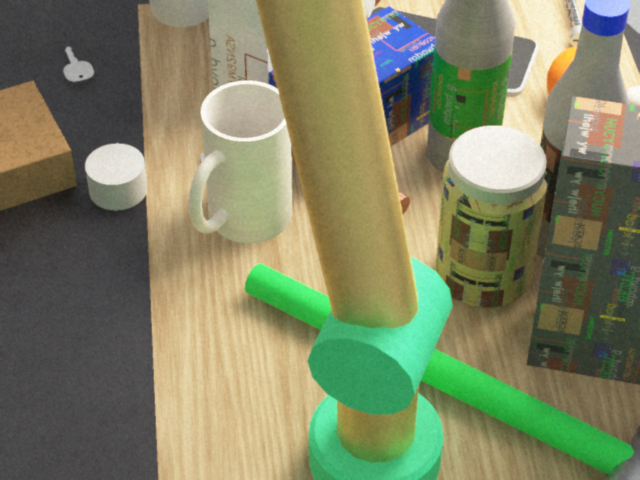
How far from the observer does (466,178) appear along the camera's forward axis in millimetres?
1036

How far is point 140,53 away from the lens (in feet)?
4.336

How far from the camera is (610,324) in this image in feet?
3.386

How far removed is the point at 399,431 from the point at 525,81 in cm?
43.3

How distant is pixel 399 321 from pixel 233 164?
0.264 metres

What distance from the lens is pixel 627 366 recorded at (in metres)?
1.060

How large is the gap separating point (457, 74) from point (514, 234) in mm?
150

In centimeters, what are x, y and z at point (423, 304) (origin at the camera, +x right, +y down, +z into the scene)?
(6.3, 3.9, 90.9)

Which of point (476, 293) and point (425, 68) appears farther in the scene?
point (425, 68)

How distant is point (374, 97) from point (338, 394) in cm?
21.9

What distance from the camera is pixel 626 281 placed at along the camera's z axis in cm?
99.8

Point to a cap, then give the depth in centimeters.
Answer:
(116, 176), 117.5 centimeters

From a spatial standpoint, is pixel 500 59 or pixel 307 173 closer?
pixel 307 173

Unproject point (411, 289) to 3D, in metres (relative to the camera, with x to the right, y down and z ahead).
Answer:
(0.054, 0.029, 0.888)

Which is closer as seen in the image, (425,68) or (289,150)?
(289,150)

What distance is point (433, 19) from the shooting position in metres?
1.342

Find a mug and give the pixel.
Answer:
(243, 164)

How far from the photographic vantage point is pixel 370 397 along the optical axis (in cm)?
91.4

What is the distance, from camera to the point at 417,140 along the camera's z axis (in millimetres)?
1246
